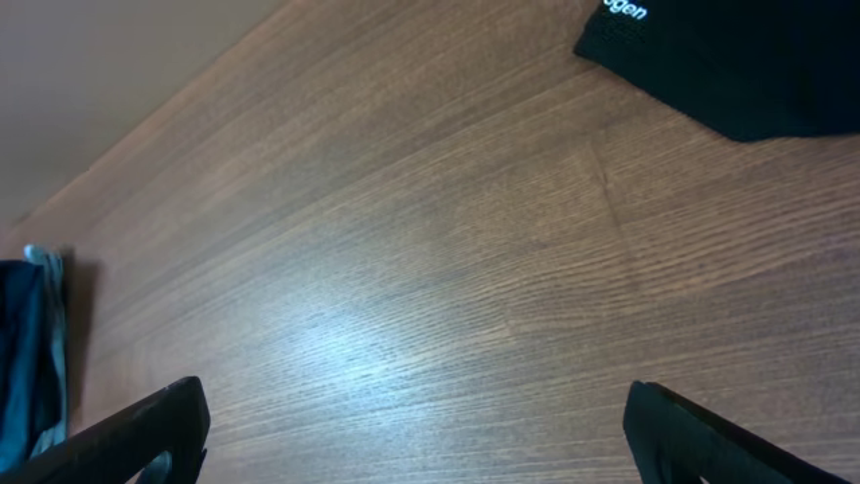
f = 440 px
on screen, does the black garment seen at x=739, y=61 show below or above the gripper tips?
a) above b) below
a)
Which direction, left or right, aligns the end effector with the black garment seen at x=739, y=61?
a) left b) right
b)
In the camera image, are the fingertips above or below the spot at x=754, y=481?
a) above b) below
a)
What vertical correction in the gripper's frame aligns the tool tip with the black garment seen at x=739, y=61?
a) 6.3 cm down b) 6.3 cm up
b)
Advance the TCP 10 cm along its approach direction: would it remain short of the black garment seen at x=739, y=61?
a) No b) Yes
b)
